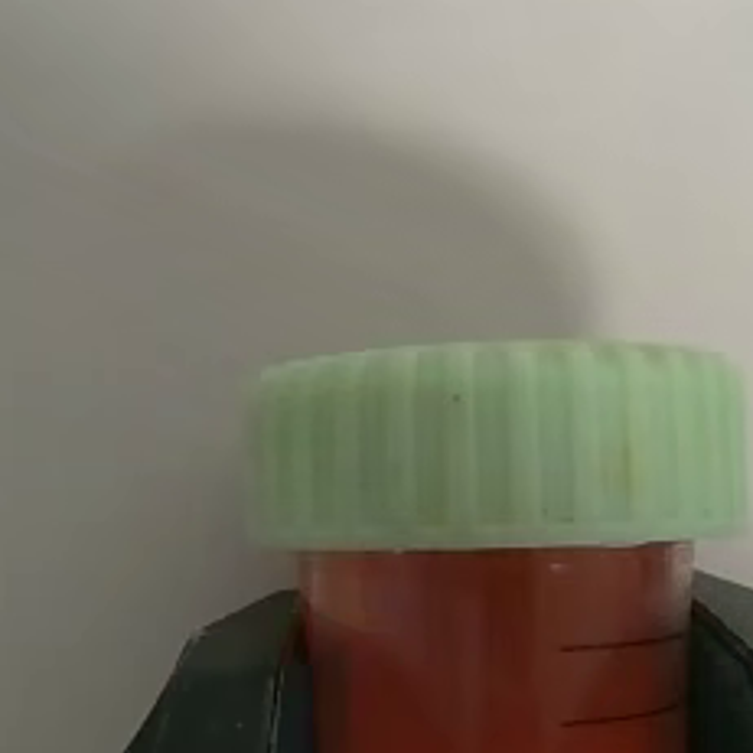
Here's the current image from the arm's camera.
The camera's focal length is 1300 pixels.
* **est. length of the ribbed pale-green screw cap near <519, 441> (cm):** 3.1
* **the ribbed pale-green screw cap near <519, 441> aperture needed (cm):** 1.2
